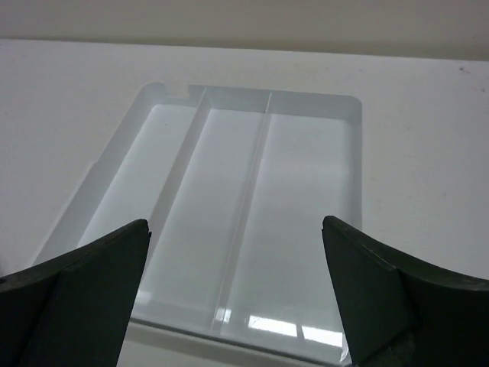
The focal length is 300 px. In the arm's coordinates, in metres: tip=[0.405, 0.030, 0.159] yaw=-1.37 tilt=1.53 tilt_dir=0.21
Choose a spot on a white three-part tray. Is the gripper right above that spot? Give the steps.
White three-part tray: at (234, 173)
Going straight down, the gripper lands at: (252, 301)
Gap right in the picture ≈ -0.015 m
Gap up in the picture ≈ 0.130 m
Picture right, in the arm's axes = (cos(yaw), sin(yaw)) = (cos(-1.37), sin(-1.37)) = (0.199, -0.980)
Picture up, in the arm's axes = (-sin(yaw), cos(yaw)) = (0.980, 0.199)
Move = gap right × picture right + gap up × picture up = -0.015 × (0.199, -0.980) + 0.130 × (0.980, 0.199) = (0.124, 0.041) m
New position = tip + move = (0.405, 0.030) + (0.124, 0.041) = (0.529, 0.071) m
Distance to move = √(0.124² + 0.041²) = 0.131 m
Lined up (within 0.02 m)? 0.131 ≥ 0.02, so no
